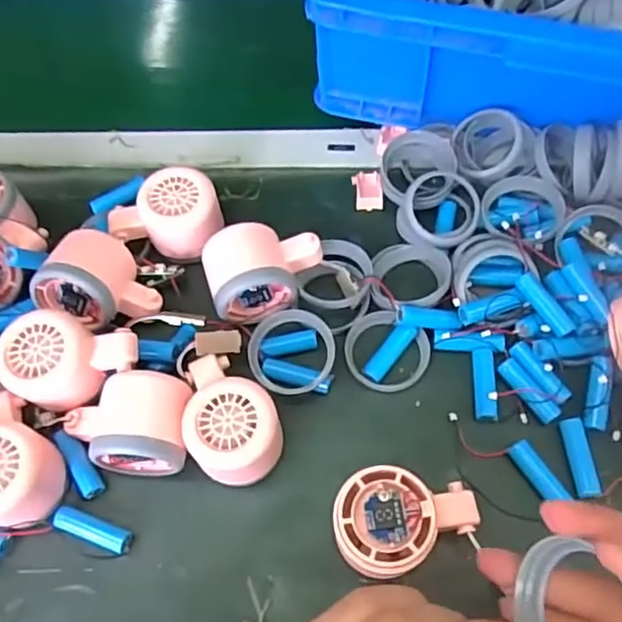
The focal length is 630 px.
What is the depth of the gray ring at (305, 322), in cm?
43.0
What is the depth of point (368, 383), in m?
0.436
